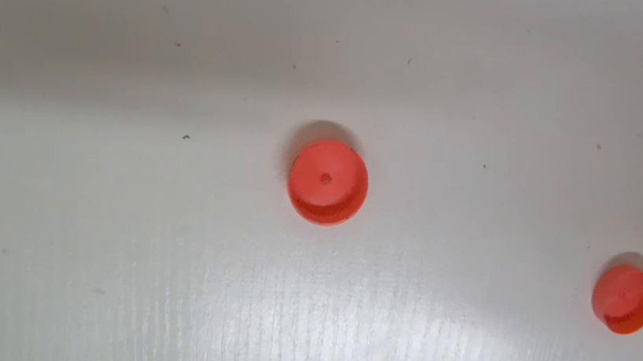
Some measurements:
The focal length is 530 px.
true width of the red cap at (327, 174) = 26 millimeters
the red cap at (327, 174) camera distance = 174 millimeters
